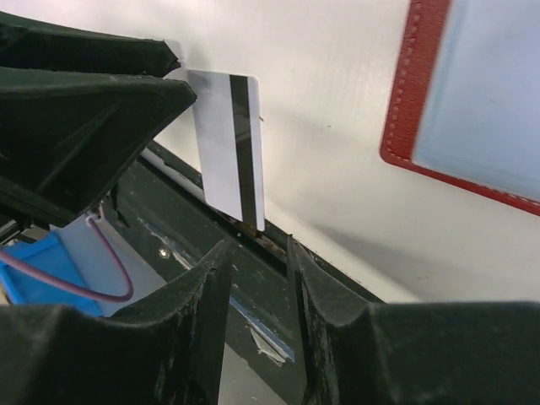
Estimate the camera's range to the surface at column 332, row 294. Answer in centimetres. Estimated at 8.6 cm.
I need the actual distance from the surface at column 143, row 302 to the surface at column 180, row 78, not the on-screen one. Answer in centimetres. I get 14.7 cm.
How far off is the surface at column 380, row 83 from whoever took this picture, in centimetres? Its depth is about 11.4 cm.
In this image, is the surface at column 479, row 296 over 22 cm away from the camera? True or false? false
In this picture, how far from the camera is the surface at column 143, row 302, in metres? About 0.082 m from the camera.
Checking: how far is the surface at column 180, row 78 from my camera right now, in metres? About 0.191 m from the camera.
